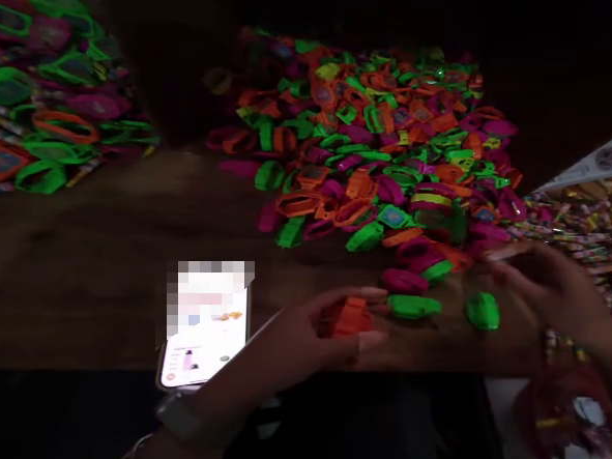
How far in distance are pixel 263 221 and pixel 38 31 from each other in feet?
1.39

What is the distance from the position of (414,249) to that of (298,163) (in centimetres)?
23.5

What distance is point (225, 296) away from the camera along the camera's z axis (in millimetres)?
361

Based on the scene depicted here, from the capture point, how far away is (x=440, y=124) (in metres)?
0.51

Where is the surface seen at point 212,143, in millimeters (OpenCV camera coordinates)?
(-130, -166, 499)

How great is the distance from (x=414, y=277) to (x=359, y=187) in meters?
0.17

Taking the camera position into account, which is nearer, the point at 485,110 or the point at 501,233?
the point at 501,233

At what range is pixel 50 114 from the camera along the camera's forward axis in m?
0.39

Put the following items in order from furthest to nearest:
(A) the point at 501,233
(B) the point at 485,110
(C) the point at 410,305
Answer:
(B) the point at 485,110, (A) the point at 501,233, (C) the point at 410,305

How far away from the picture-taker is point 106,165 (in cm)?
48.5

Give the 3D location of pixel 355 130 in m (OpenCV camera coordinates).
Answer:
(0.088, -0.230, 0.552)

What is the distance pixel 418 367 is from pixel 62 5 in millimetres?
752

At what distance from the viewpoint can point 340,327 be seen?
0.27 meters

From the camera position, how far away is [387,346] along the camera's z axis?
14.37 inches

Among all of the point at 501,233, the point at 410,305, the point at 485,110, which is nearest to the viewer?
the point at 410,305

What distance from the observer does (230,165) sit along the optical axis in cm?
48.3

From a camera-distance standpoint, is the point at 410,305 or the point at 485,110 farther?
the point at 485,110

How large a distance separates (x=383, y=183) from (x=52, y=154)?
0.39m

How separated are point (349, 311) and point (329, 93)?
0.45 metres

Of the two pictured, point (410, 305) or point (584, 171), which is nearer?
point (410, 305)

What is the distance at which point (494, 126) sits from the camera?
513 millimetres

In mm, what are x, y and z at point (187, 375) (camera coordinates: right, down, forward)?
(-100, 170, 322)

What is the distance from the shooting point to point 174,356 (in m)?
0.33
